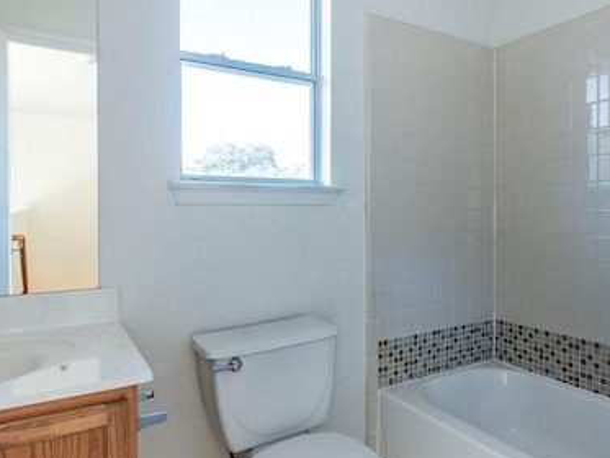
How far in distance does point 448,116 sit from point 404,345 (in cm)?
110

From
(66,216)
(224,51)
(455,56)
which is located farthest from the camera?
(455,56)

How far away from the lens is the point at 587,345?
2004 millimetres

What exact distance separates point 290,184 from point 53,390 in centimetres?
113

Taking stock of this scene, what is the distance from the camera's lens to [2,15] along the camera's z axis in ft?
5.04

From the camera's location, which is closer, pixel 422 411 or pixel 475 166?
pixel 422 411

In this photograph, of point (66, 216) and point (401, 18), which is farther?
point (401, 18)

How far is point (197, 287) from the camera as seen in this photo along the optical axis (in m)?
1.77

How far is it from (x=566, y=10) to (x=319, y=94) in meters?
1.18

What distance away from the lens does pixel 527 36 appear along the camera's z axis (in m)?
2.22

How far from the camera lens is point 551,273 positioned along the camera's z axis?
2148 millimetres

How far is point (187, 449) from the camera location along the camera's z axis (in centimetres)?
178

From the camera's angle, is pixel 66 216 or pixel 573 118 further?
pixel 573 118

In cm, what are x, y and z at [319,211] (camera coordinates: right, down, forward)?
(7, -7, 198)

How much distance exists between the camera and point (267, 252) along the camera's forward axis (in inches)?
74.4

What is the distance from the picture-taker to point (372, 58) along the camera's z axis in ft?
6.75

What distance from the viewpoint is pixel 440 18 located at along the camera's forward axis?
2.24 meters

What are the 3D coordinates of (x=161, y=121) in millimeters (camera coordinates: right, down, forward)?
(-471, -359, 1695)

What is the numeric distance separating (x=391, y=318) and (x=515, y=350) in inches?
29.0

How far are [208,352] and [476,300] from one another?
4.64 feet

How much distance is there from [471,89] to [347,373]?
149 cm

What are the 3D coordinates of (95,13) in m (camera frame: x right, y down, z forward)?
(-0.64, -0.67, 1.60)

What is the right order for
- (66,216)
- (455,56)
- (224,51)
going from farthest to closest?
(455,56), (224,51), (66,216)
